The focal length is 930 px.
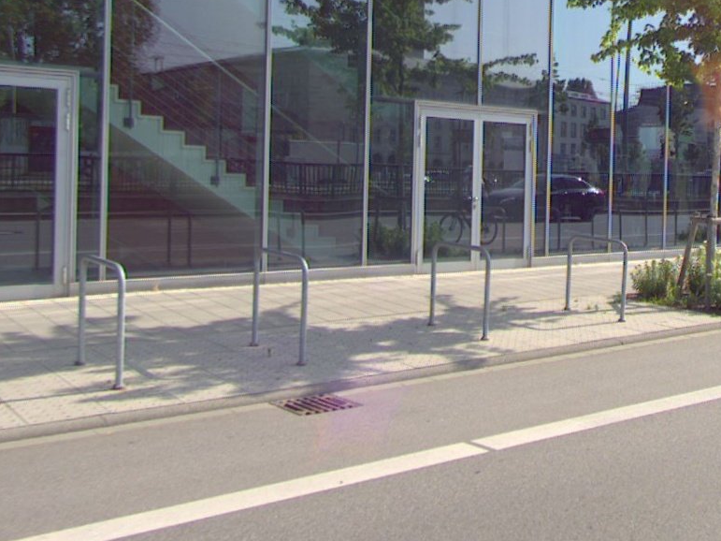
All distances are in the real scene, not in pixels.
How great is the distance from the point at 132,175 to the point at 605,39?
7041mm

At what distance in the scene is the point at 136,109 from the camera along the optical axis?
37.8ft

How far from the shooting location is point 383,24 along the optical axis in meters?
16.5

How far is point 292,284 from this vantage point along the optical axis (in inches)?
464

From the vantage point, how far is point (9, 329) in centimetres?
881

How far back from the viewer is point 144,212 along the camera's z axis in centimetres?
1407

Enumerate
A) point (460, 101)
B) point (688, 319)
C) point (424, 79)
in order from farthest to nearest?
point (424, 79), point (460, 101), point (688, 319)

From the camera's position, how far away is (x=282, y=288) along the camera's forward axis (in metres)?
11.5

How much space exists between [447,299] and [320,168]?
48082mm

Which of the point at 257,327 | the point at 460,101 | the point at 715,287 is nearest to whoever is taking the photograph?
the point at 257,327

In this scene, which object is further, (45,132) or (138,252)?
(138,252)

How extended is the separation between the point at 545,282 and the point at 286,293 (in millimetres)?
3647

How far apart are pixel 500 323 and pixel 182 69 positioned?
7005 millimetres

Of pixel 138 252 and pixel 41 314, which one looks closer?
pixel 41 314

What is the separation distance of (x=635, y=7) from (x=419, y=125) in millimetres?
3406

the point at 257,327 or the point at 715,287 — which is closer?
the point at 257,327

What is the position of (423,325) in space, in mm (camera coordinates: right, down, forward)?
(647, 527, 9403)

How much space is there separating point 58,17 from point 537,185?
741 centimetres

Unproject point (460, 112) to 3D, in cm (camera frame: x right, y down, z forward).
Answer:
(148, -223, 1348)

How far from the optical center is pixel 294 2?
52.3 feet

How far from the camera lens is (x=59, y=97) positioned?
10.5m

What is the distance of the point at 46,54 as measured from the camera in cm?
1037

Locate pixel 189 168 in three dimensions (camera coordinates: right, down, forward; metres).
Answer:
(-2.11, -1.24, 11.97)
